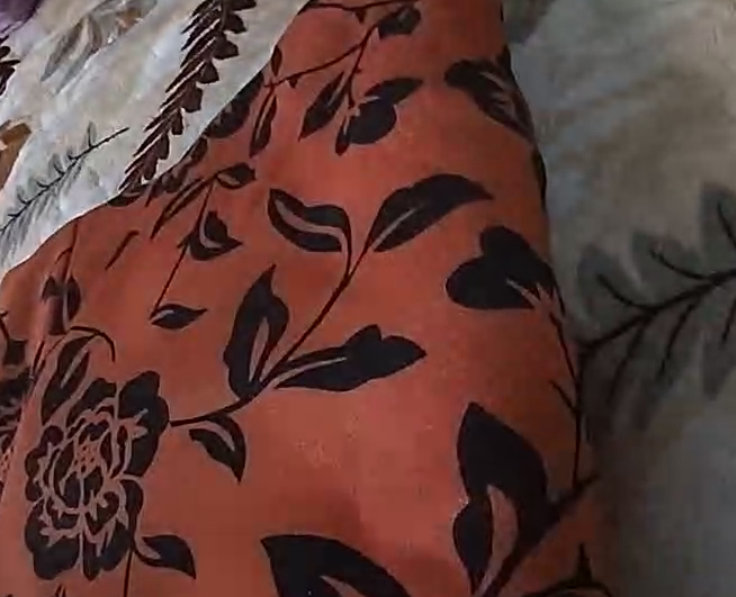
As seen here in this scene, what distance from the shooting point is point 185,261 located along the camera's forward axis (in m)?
0.21

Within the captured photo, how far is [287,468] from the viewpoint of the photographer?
154 millimetres

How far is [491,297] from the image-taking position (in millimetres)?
145

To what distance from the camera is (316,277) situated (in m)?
0.18

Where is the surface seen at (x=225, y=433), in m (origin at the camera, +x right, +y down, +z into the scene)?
(-0.036, 0.034, 0.172)

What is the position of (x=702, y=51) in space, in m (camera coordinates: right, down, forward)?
(0.110, -0.081, 0.195)

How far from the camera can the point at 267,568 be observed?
0.469 ft

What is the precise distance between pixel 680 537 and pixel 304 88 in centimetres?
16.7

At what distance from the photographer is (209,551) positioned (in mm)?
154

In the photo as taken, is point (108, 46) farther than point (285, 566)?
Yes

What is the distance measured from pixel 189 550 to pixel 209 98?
0.27 metres

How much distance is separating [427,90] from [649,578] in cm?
13.2

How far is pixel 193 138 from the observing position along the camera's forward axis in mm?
356

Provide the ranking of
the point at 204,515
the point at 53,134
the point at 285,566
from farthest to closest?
the point at 53,134, the point at 204,515, the point at 285,566

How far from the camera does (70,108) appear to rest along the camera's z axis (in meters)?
0.47

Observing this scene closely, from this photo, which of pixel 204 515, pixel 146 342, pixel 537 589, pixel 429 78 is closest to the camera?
pixel 537 589

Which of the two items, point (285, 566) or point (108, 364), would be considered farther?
point (108, 364)

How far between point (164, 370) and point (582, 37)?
182 millimetres

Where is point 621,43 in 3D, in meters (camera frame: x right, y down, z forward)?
(0.089, -0.089, 0.216)

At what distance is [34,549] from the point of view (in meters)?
0.21

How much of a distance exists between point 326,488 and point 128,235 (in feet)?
0.47

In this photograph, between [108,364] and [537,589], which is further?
[108,364]

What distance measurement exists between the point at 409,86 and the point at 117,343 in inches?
5.00
